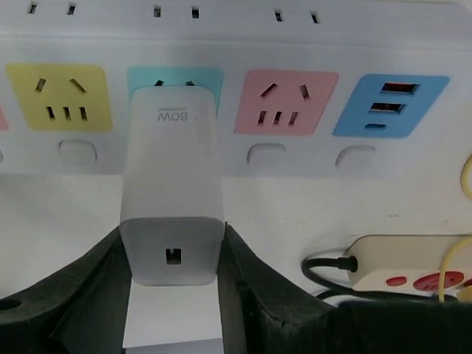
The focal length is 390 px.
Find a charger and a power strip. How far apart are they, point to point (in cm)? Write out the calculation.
Charger: pixel (172, 206), depth ≈ 11.5 cm
Power strip: pixel (23, 75), depth ≈ 13.6 cm
Offset in the image plane ≈ 6.9 cm
Depth offset = 13.6 - 11.5 = 2.1 cm
Distance = √(offset in the image plane² + depth offset²) = √(6.9² + 2.1²) = 7.2 cm
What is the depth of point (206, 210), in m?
0.115
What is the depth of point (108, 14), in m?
0.129
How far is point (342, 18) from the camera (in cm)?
13.5
